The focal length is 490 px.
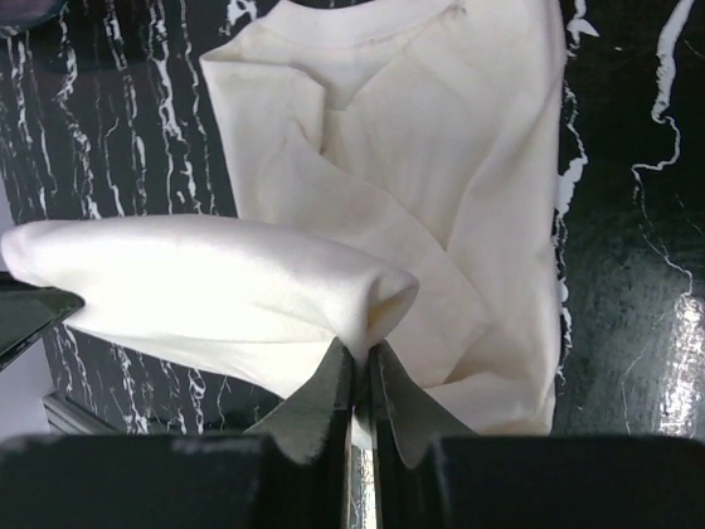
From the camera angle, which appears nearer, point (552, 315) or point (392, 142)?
point (552, 315)

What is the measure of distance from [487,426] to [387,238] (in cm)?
11.3

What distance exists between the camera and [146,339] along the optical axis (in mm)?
206

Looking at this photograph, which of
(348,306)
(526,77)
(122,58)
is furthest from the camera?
(122,58)

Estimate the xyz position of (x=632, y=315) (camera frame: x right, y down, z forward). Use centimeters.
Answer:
(13.5, 2.5, 23.2)

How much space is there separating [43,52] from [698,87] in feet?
1.878

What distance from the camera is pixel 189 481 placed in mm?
32

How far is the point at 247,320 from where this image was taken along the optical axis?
0.161m

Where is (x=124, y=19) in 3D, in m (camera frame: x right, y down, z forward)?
(-0.190, -0.203, 0.419)

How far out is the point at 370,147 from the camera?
0.960 ft

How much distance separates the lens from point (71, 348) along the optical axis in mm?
678

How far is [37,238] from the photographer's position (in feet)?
0.690

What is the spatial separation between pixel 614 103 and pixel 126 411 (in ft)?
2.054

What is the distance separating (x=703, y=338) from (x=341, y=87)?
231 millimetres

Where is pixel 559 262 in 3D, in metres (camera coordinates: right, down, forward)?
(0.106, -0.001, 0.247)

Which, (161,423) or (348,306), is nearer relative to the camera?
(348,306)

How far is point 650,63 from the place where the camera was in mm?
205

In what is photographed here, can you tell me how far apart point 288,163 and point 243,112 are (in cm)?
5.3

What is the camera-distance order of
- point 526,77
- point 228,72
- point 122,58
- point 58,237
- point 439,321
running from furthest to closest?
point 122,58
point 228,72
point 439,321
point 526,77
point 58,237

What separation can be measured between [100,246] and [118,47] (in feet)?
1.056

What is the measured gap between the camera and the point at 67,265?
20.7cm

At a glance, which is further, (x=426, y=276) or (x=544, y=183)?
(x=426, y=276)

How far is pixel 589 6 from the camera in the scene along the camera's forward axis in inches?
8.41
